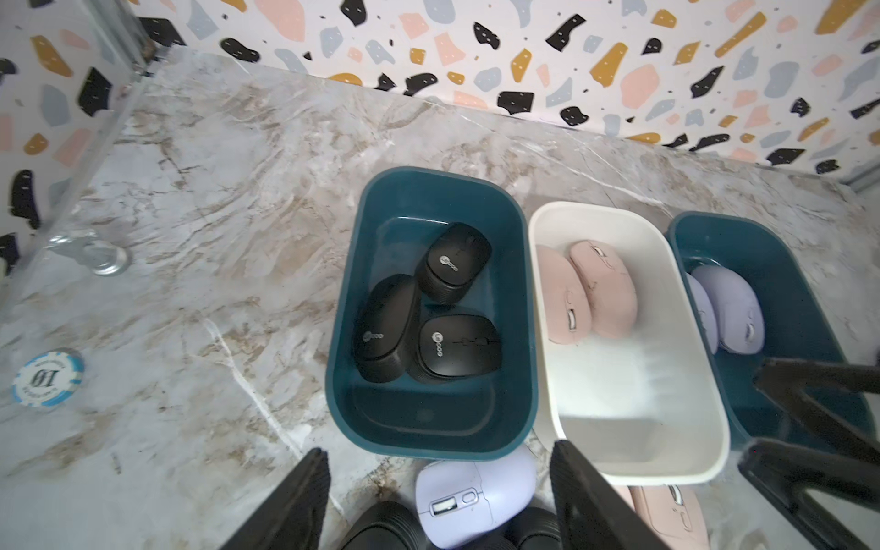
If a hook dragged the metal knob at (108, 256) horizontally until it lined up with the picture's centre, would it move right or left?
Options: left | right
right
As a diptych made by cutting this image in two, which panel shows the part of the white box at (705, 404), right or left?
Options: left | right
right
